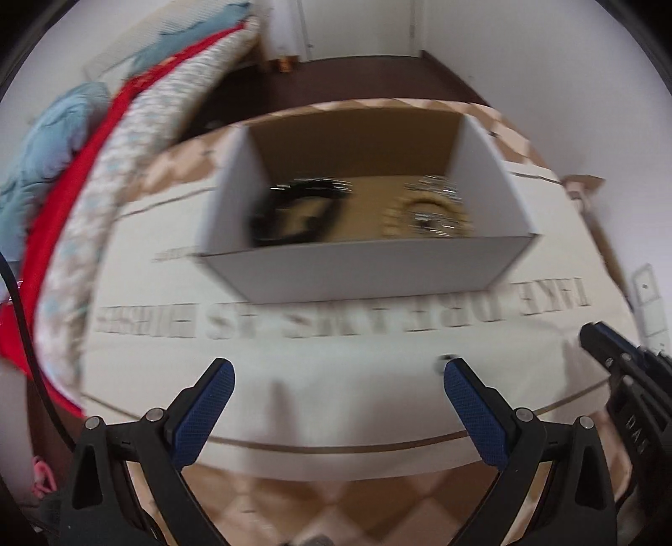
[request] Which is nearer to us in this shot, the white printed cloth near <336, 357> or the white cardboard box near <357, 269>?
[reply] the white cardboard box
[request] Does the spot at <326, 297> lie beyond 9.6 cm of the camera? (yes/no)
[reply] yes
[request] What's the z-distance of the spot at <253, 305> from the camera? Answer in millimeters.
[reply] 177 mm
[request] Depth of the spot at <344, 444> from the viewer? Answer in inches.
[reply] 5.4 in
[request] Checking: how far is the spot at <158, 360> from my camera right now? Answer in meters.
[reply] 0.165 m
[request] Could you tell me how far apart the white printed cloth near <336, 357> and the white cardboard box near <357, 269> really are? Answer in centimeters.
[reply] 6.2 cm
